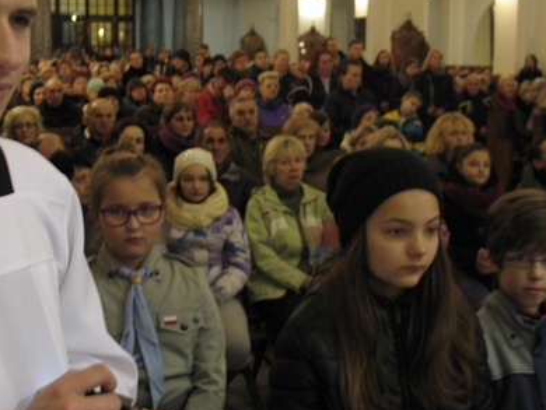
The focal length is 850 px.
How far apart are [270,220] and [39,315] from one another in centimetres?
328

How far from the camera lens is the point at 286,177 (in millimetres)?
4534

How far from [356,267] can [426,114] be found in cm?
787

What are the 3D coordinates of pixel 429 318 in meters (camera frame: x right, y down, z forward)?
(0.38, 0.27, 2.07)

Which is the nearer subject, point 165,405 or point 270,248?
point 165,405

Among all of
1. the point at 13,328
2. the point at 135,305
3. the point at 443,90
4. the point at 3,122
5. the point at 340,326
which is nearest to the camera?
the point at 13,328

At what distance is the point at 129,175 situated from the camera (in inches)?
103

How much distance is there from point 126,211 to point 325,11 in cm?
1924

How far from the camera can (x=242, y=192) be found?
5026mm

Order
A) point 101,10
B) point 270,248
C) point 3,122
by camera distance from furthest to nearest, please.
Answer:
point 101,10 → point 3,122 → point 270,248

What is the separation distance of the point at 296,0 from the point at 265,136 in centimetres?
1577

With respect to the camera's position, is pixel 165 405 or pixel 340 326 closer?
pixel 340 326

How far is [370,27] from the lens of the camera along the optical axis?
47.2 ft

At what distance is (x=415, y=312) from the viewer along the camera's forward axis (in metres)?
2.08

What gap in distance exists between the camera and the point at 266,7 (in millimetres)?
26519

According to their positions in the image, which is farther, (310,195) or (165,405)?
(310,195)

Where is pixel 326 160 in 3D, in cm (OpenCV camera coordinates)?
(35, -29, 552)

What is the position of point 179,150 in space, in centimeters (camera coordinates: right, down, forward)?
(-62, -37, 570)

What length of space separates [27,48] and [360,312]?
3.50ft

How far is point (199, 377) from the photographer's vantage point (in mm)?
2728

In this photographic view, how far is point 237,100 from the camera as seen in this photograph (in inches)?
249

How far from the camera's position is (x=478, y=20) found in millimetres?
24548

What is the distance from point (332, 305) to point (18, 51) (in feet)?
3.59
